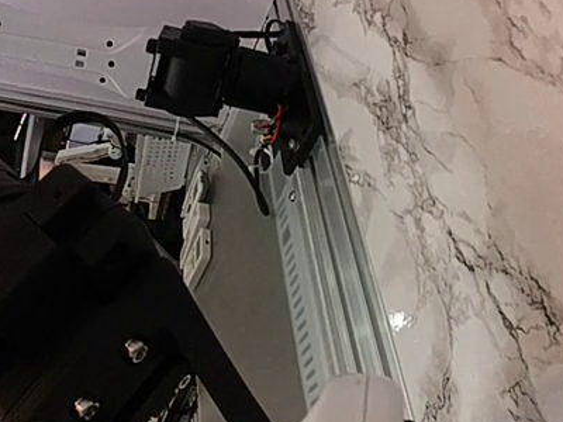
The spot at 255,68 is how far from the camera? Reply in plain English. Relative to the camera, the spot at 255,68 sits at a depth of 45.0 centimeters.
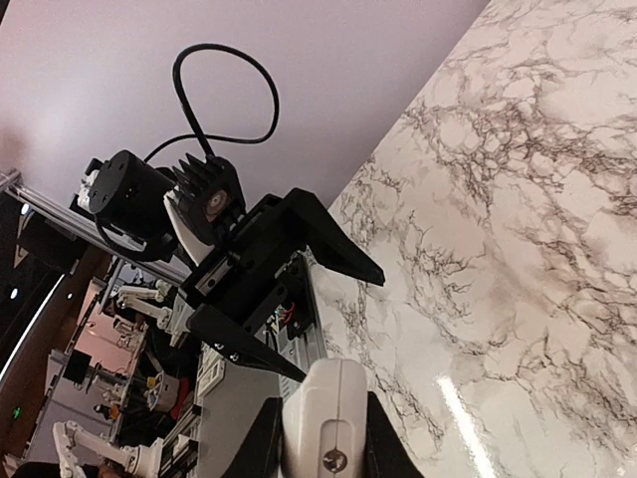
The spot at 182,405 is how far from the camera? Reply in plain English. Relative to the camera, the spot at 182,405 sits at a depth of 217.8 centimeters.
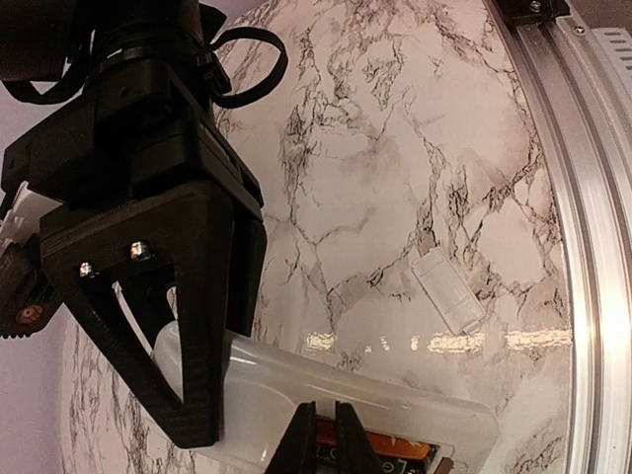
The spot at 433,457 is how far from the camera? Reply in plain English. Relative to the camera, the spot at 433,457 sits at a depth of 9.5 centimeters.
